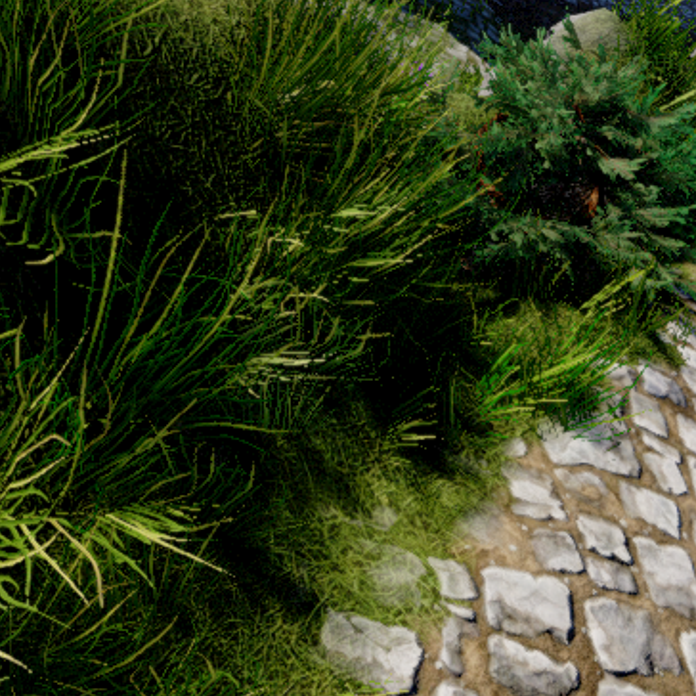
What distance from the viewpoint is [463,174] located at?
4508 mm

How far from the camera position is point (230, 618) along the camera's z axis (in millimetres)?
2116

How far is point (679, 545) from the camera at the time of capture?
298 centimetres

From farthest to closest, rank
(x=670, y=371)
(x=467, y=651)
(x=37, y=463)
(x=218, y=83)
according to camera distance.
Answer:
1. (x=670, y=371)
2. (x=218, y=83)
3. (x=467, y=651)
4. (x=37, y=463)

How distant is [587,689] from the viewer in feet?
7.59

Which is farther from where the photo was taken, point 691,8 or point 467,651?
point 691,8

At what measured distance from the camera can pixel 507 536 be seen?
2659 millimetres

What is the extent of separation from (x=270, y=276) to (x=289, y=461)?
35.9 inches

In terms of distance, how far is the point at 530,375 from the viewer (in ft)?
11.3

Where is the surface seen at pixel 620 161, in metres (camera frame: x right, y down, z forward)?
(1.88, -1.30, 4.44)

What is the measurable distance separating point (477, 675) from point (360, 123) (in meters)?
2.53

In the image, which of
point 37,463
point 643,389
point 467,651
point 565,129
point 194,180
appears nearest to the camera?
point 37,463

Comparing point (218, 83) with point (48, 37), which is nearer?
point (48, 37)

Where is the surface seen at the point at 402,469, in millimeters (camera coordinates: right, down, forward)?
(249, 578, 2919)

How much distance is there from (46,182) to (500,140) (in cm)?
289

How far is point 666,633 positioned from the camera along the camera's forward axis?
8.57 feet

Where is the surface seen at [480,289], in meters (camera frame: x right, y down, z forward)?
(0.87, -0.39, 4.18)

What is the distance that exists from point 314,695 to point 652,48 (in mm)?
7749

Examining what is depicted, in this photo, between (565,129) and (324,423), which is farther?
(565,129)

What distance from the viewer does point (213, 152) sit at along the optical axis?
286 centimetres

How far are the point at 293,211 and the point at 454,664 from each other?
2005 millimetres

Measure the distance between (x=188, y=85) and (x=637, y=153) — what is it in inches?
171

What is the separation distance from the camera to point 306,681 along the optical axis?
208 centimetres
